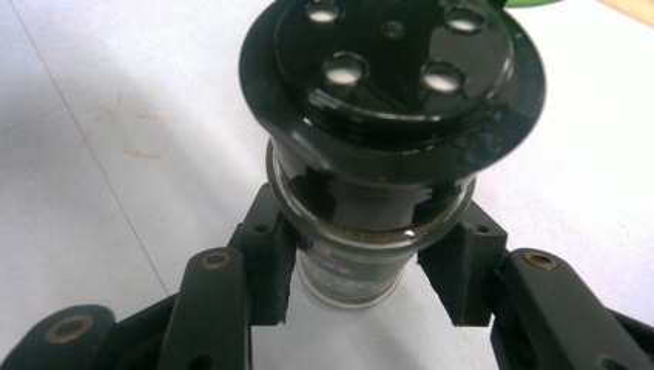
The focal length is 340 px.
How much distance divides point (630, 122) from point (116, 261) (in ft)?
0.819

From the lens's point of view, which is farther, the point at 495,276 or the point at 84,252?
the point at 84,252

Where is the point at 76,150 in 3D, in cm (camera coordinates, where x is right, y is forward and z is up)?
(-12.2, 16.2, 1.7)

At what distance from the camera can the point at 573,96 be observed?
0.177 m

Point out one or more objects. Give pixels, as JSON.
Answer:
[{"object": "glass spice jar", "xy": [350, 261]}]

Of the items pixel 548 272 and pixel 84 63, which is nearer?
pixel 548 272

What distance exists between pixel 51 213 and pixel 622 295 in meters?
0.238

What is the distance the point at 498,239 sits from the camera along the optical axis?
0.225ft

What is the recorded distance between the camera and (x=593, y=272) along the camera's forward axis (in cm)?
13.3

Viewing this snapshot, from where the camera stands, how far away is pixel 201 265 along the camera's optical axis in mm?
61

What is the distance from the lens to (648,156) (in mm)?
159

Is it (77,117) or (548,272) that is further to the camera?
(77,117)

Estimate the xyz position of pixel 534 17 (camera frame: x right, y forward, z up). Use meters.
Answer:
(0.131, 0.209, 0.105)

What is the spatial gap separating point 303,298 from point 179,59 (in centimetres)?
15.3

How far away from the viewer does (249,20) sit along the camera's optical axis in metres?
0.209

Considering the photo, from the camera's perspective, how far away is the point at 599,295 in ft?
0.422

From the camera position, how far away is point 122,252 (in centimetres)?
13.8

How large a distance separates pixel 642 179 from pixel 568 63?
0.076 metres
